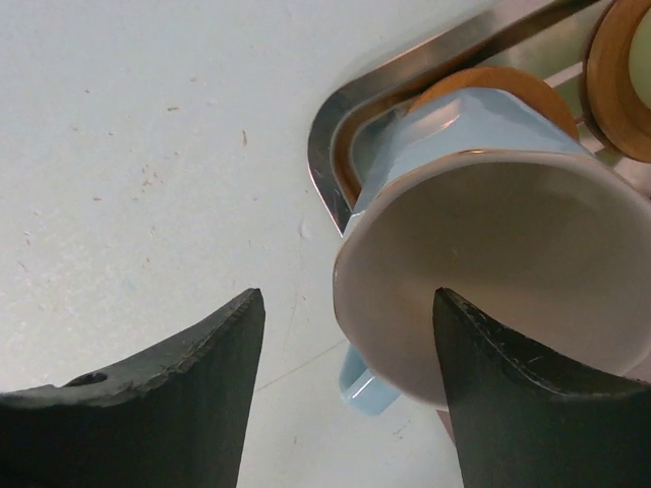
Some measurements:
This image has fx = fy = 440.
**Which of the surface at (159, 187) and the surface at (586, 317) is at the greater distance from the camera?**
surface at (159, 187)

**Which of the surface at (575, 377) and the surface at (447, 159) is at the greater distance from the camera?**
surface at (447, 159)

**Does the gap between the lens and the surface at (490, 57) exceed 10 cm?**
Yes.

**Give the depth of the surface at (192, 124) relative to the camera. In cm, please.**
22.0

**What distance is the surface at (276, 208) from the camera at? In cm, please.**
22.8

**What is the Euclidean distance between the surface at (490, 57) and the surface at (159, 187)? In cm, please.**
17.6

